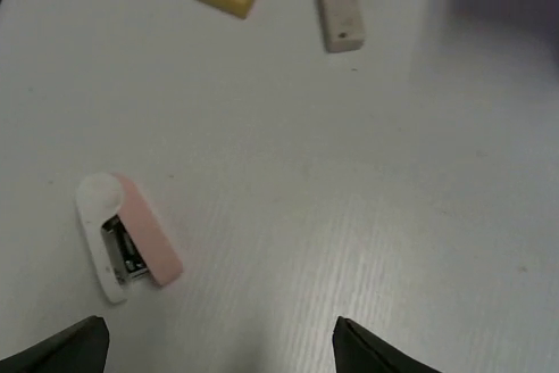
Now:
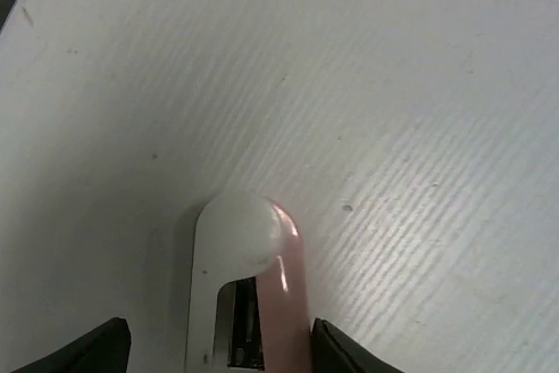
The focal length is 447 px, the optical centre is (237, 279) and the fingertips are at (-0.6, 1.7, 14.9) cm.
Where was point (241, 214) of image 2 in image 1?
[96, 182]
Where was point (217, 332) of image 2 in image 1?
[110, 255]
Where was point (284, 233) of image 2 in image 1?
[122, 184]
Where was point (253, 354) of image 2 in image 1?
[137, 261]
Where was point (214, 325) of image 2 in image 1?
[106, 252]
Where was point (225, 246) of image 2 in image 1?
[92, 202]
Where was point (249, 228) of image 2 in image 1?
[101, 188]
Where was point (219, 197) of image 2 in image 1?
[83, 180]
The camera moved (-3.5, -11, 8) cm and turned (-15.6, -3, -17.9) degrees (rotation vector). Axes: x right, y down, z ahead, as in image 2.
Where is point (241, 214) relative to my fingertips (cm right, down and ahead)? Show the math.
Same point in image 1: (96, 182)
Lens distortion: small
With the camera's turn undone = (96, 182) rotated by (15.6, 3, 17.9) degrees = (167, 6)
Disparity in y = 6 - 214 = -208 px
Pixels from centre = 6 - 279 = -273 px
Depth = (focal length · move down - pixels from centre · move ahead) / disparity = (447 · (-11) - (-273) · 8) / (-208) = (-4917 - (-2184)) / (-208) = -2733 / (-208) = 13.1 cm
Right of the camera = (x - centre x) · depth / focal length = (241 - 237) · 13.1 / 447 = 0.1 cm
Down from the camera = (y - centre y) · depth / focal length = (214 - 279) · 13.1 / 447 = -1.9 cm
From the fingertips = (right, down, depth) - fingertips = (0.1, -1.9, 13.1) - (-0.6, 1.7, 14.9) = (0.7, -3.6, -1.8) cm
Between the fingers? no
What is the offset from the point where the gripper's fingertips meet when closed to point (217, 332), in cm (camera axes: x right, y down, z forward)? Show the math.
Same point in image 1: (110, 255)
Lens distortion: small
With the camera's turn undone = (110, 255) rotated by (15.6, 3, 17.9) degrees = (161, 94)
Disparity in y = 94 - 332 = -238 px
Pixels from centre = 94 - 279 = -185 px
Depth = (focal length · move down - pixels from centre · move ahead) / disparity = (447 · (-11) - (-185) · 8) / (-238) = (-4917 - (-1480)) / (-238) = -3437 / (-238) = 14.4 cm
Right of the camera = (x - centre x) · depth / focal length = (217 - 237) · 14.4 / 447 = -0.6 cm
Down from the camera = (y - centre y) · depth / focal length = (332 - 279) · 14.4 / 447 = 1.7 cm
From the fingertips = (right, down, depth) - fingertips = (-0.6, 1.7, 14.4) - (-0.6, 1.7, 14.9) = (0.0, 0.0, -0.5) cm
Between the fingers? yes
